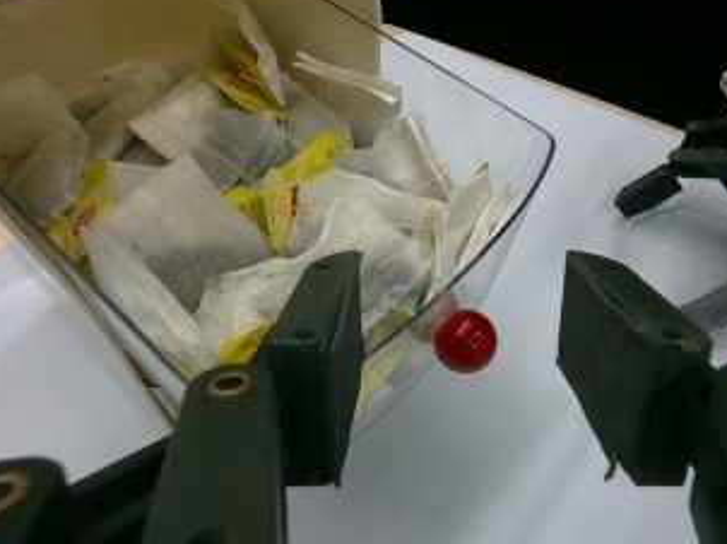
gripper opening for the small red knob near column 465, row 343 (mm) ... 16
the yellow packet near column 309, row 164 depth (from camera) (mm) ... 178
